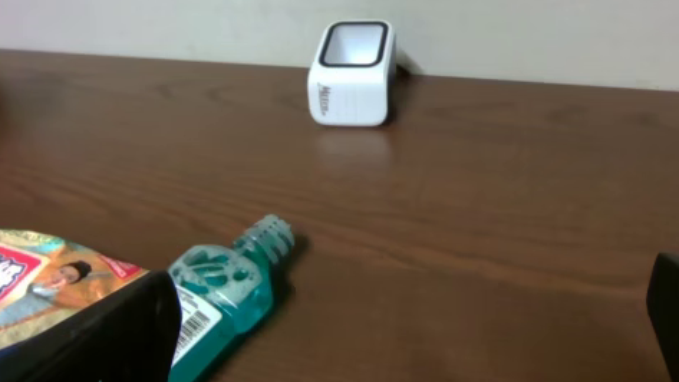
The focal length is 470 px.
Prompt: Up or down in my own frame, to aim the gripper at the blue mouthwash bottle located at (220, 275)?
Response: You'd move down.

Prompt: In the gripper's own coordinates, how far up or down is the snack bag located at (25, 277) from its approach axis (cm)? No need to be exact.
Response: It's 13 centimeters down in the gripper's frame.

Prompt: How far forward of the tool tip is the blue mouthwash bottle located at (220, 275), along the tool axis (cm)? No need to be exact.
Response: About 15 centimeters.

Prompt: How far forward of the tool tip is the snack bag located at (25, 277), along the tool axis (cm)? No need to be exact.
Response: About 16 centimeters.

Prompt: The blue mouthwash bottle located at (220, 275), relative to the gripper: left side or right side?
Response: Left, as far as I can tell.

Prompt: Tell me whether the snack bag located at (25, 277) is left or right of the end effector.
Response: The snack bag located at (25, 277)? left.

